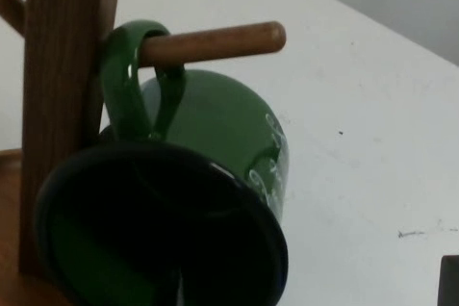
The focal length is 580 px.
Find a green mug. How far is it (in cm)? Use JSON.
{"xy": [176, 200], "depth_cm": 24.8}
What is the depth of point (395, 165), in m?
0.430
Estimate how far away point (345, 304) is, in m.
0.330
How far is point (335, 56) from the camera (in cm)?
51.5
